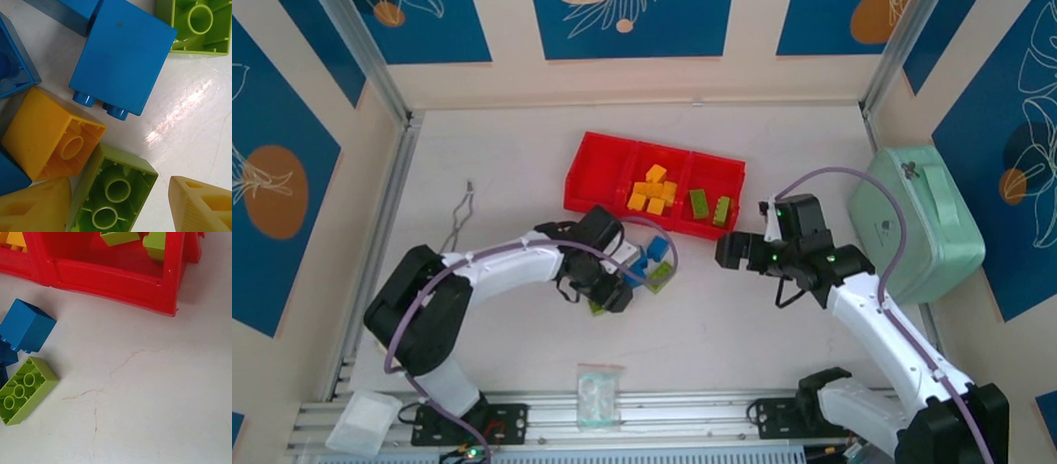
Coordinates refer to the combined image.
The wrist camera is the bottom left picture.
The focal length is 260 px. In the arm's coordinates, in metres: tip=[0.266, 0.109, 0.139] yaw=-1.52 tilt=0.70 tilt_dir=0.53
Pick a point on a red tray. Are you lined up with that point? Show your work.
Red tray: pixel (110, 286)
Spot straight below the gripper: (181, 418)
Error right in the picture ≈ -0.047 m
Error up in the picture ≈ 0.103 m
Picture right, in the arm's axes = (cos(yaw), sin(yaw)) = (cos(-1.52), sin(-1.52)) = (0.051, -0.999)
Picture up, in the arm's axes = (-sin(yaw), cos(yaw)) = (0.999, 0.051)
Move = error right · picture right + error up · picture up = -0.047 · (0.051, -0.999) + 0.103 · (0.999, 0.051) = (0.100, 0.052) m
Goal = tip + move = (0.266, 0.109) + (0.100, 0.052) = (0.366, 0.161) m
Distance to move = √(0.100² + 0.052²) = 0.113 m
Lined up (within 0.02 m)? 0.113 ≥ 0.02, so no
